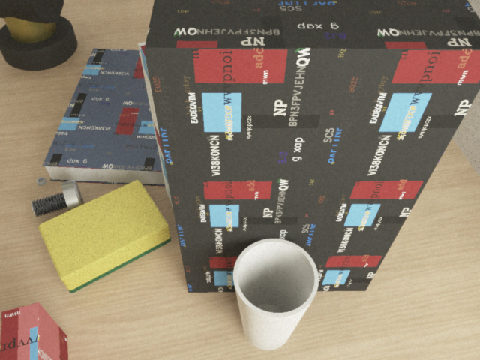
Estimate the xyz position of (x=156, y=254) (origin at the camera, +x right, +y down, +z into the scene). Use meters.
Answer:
(-0.090, 0.080, 0.466)

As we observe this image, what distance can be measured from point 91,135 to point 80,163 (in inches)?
1.83

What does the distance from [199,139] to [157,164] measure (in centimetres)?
25.2

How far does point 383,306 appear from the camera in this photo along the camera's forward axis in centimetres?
43.4

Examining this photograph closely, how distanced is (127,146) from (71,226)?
0.122 m

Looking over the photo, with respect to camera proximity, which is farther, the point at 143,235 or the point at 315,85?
the point at 143,235

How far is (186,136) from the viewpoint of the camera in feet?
0.867

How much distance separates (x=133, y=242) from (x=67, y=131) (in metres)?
0.191

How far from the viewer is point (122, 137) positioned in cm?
53.4

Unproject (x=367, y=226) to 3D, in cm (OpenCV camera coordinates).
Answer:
(10.2, 3.7, 34.7)

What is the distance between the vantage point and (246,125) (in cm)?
25.8

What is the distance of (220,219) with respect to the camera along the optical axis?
0.336 meters

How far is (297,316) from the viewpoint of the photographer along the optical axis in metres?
0.331

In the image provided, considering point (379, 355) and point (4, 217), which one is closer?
point (379, 355)

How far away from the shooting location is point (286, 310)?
1.369 feet

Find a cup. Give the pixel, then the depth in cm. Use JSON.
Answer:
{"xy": [273, 289], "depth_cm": 40.9}

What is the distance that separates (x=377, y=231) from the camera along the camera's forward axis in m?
0.354

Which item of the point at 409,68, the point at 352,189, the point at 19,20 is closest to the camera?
the point at 409,68

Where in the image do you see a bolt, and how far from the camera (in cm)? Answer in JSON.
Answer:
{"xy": [59, 201], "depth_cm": 47.7}
